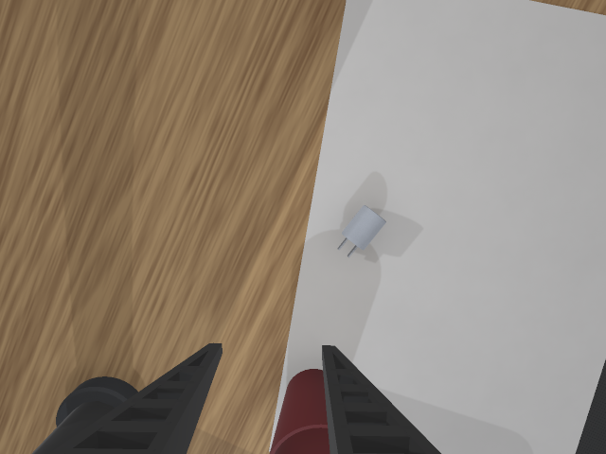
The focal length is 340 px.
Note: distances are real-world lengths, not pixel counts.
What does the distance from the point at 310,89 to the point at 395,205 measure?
14.7cm

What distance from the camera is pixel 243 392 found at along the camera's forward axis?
0.38 meters

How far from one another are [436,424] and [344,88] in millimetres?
390

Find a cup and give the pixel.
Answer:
[303,416]

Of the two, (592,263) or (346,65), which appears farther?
(592,263)

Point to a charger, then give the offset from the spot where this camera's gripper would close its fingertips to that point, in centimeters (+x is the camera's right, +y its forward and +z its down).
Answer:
(363, 229), offset (7.1, 19.7, -4.5)

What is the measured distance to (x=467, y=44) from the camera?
329 millimetres

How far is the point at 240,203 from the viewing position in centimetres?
35.0

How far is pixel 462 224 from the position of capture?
0.36 meters

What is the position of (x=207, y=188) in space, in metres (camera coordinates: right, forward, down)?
(-0.098, 0.347, -0.040)

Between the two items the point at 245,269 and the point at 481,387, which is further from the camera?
the point at 481,387

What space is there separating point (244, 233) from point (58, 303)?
0.711 feet

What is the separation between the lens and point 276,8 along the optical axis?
12.70 inches

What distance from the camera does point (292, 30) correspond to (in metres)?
0.33

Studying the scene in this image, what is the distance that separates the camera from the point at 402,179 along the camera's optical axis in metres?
0.35

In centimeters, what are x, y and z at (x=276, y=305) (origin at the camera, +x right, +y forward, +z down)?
(-3.0, 36.7, 8.7)

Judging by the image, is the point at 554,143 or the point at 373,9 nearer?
the point at 373,9

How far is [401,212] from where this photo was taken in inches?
13.89

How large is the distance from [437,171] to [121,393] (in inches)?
16.16
